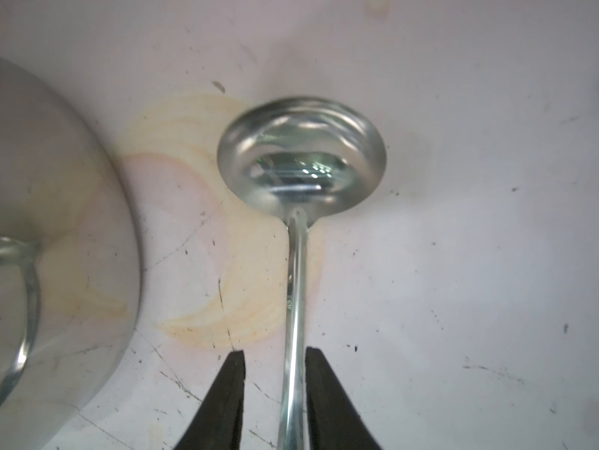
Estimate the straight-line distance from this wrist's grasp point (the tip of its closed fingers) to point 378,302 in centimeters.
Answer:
7.9

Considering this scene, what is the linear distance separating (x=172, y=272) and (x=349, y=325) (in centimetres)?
11.6

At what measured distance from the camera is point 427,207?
0.143 metres

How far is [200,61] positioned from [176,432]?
236 millimetres

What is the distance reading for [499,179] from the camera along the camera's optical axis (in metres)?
0.139

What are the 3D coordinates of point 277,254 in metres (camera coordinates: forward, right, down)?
(0.152, -0.014, 0.017)

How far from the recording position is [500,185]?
0.457 feet

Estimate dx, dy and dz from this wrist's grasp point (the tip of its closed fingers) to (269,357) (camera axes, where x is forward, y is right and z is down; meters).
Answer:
(0.068, -0.010, 0.031)

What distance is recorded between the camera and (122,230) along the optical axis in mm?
140

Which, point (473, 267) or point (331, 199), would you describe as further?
point (473, 267)

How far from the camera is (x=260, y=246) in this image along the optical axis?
0.499ft

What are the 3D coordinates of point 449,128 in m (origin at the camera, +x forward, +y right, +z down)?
(0.136, 0.075, -0.046)

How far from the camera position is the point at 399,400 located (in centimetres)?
16.1

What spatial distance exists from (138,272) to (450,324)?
19.0 cm

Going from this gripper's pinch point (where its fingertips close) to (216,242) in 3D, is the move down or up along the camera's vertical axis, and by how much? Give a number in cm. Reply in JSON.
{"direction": "up", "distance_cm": 3.9}

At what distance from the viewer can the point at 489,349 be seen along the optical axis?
0.153 metres

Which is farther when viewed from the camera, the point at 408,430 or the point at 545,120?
the point at 408,430

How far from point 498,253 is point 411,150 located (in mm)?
67

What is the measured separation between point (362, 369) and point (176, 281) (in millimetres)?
128

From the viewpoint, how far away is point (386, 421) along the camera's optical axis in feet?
0.538

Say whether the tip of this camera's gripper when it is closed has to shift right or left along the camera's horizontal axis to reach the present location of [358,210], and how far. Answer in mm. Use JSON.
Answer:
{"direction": "right", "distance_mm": 42}

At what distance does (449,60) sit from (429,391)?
0.169m

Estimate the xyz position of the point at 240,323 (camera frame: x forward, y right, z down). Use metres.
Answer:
(0.161, -0.039, 0.059)

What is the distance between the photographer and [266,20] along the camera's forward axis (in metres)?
0.133
